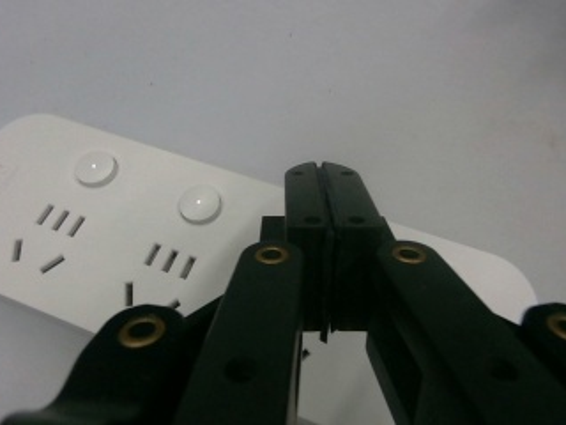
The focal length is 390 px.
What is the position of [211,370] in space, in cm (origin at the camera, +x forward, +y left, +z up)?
(5.1, 1.0, -2.1)

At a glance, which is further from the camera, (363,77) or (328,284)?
(363,77)

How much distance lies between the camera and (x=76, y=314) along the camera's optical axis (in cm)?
11.9

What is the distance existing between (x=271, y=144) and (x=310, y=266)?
113mm

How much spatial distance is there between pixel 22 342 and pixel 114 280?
0.055 m

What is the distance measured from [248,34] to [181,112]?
0.223 ft

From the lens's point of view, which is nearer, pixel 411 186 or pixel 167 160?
pixel 167 160

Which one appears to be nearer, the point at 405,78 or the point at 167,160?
the point at 167,160

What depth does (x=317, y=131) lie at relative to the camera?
0.626 ft

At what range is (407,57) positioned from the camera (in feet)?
0.709

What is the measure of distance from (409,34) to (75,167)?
0.195m

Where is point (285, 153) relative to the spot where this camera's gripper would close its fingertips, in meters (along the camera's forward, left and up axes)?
(0.074, 0.011, 0.031)

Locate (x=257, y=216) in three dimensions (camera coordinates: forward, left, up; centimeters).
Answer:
(13.5, 0.9, -0.2)

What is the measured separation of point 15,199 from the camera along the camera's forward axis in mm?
138

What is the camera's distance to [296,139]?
7.43 inches

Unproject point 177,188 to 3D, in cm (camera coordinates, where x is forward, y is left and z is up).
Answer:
(14.0, 3.8, 0.9)

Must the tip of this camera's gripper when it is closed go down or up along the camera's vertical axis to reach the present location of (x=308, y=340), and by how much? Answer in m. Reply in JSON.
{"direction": "down", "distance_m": 0.036}

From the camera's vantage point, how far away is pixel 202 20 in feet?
0.760

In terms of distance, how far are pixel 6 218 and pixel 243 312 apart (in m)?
0.116

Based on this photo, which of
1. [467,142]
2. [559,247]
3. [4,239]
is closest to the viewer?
[4,239]

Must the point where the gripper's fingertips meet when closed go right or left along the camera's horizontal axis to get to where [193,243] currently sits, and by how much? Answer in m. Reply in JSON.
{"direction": "left", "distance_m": 0.043}

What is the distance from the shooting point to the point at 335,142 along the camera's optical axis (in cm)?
18.8

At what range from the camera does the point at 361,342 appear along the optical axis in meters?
0.114

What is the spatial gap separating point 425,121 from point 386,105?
2.1 centimetres

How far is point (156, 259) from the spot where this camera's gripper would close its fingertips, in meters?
0.058

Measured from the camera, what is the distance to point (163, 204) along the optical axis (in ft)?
0.450

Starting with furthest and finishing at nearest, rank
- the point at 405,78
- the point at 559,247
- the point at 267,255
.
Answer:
the point at 405,78 → the point at 559,247 → the point at 267,255
